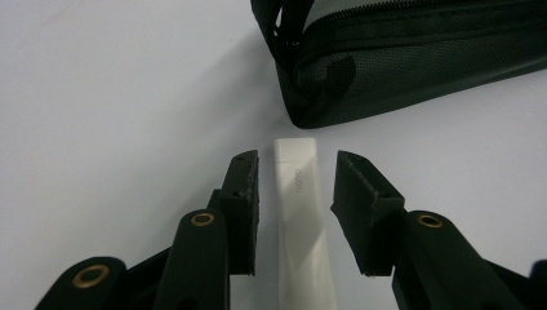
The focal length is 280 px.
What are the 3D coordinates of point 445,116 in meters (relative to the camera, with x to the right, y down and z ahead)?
(0.097, -0.022, 0.157)

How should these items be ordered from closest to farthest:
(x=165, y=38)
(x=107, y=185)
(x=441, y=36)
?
(x=441, y=36)
(x=107, y=185)
(x=165, y=38)

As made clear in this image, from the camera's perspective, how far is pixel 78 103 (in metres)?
0.155

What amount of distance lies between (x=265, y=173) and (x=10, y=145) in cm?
13.7

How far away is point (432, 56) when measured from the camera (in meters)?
0.094

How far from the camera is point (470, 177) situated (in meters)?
0.148

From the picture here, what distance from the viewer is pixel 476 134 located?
0.506ft

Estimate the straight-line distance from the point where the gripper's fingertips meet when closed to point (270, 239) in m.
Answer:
0.043

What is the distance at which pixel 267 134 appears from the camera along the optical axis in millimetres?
152

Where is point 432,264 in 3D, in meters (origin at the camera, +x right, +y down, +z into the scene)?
(0.032, 0.022, 0.056)

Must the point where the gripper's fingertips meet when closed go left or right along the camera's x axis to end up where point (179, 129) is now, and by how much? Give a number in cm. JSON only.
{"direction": "left", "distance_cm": 6.0}

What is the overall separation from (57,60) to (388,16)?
18.0 centimetres

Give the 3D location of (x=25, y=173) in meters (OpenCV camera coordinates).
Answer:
(-0.130, 0.010, 0.145)

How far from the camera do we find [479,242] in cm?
14.1

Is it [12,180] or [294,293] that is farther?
[12,180]

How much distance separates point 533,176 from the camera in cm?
14.9

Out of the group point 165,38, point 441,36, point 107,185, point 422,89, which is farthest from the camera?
point 165,38

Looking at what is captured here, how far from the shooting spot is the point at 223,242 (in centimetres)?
6.2

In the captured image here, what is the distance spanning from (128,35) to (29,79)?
2.38 inches

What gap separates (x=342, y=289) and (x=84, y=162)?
5.79 inches

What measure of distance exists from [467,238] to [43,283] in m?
0.210

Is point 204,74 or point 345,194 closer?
point 345,194

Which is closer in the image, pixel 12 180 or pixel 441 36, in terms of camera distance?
pixel 441 36

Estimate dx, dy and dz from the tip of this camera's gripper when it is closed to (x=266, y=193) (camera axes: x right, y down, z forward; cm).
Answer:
(-1.3, 1.2, 3.1)

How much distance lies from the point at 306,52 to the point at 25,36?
17.6 centimetres

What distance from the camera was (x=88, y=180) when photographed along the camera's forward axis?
14.4 cm

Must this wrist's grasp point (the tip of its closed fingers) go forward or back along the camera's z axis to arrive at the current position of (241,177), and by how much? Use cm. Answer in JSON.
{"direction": "back", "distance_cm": 2.9}
